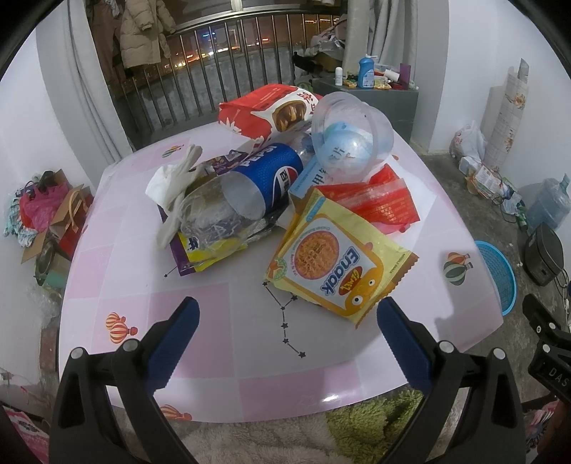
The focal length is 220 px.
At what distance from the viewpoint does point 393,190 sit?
19.6cm

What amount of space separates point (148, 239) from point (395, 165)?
338 mm

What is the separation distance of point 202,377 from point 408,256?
210 millimetres

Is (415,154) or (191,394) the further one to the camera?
(415,154)

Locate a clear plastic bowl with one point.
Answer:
[353,139]

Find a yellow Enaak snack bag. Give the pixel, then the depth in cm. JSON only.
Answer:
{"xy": [338, 264], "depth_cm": 18.8}

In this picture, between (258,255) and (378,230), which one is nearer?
(378,230)

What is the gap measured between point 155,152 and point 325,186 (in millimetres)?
469

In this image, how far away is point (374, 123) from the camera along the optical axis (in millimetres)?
170

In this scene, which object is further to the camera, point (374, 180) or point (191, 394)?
point (374, 180)

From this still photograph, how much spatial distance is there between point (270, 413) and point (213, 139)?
0.495 meters

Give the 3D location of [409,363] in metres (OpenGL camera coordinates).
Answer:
(0.050, -0.049, -0.068)

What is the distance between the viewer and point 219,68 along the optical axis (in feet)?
5.434

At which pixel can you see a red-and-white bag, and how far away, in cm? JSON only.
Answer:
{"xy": [271, 111], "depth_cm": 21.8}

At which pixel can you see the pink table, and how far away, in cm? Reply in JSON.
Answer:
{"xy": [214, 357], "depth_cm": 17.7}

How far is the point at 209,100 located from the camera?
1.913 metres

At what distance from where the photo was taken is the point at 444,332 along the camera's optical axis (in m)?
0.159

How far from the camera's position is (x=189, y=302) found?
9.6cm

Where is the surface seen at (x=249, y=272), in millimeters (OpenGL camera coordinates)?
(-38, -34, -230)

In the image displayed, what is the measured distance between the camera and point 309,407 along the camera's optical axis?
14.4 centimetres

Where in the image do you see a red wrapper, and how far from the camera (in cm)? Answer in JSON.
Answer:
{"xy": [374, 200], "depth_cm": 19.3}

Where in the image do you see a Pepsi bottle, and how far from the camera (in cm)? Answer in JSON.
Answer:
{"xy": [264, 178], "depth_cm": 21.8}

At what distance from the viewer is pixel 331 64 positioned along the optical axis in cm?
120.3
